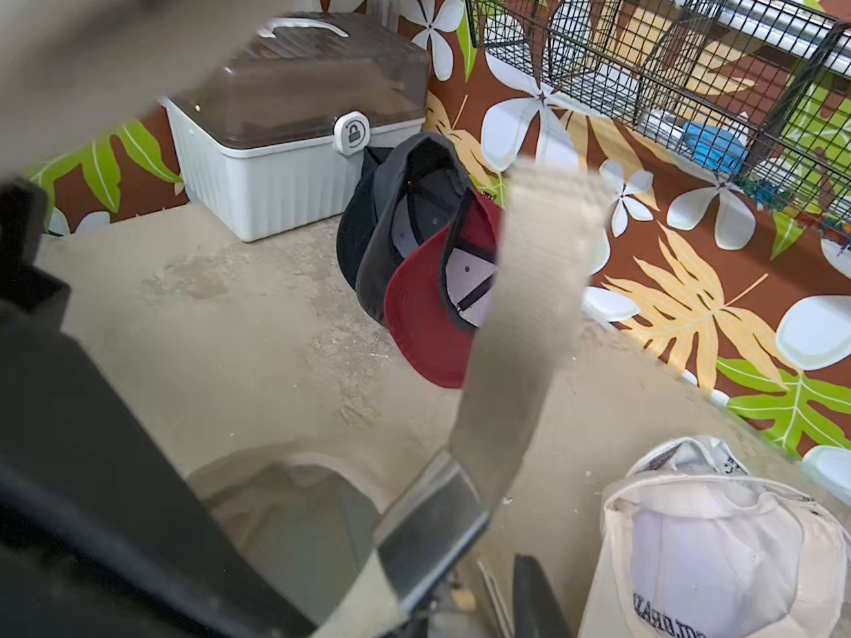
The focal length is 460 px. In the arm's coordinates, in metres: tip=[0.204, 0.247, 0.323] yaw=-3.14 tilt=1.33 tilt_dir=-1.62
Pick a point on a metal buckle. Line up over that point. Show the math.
Metal buckle: at (431, 541)
Going straight down, the gripper lands at: (470, 588)
Gap right in the image ≈ -0.012 m
Gap up in the image ≈ -0.002 m
Image right, in the arm's axes = (cos(yaw), sin(yaw)) = (cos(-3.14), sin(-3.14)) = (-1.000, -0.002)
Image up, in the arm's axes = (-sin(yaw), cos(yaw)) = (0.002, -1.000)
Move = gap right × image right + gap up × image up = -0.012 × (-1.000, -0.002) + (-0.002) × (0.002, -1.000) = (0.012, 0.002) m
Target = tip + move = (0.204, 0.247) + (0.012, 0.002) = (0.216, 0.249) m
Length of the move = √(0.012² + 0.002²) = 0.012 m
Lined up before moving (within 0.02 m)? 0.012 < 0.02, so yes
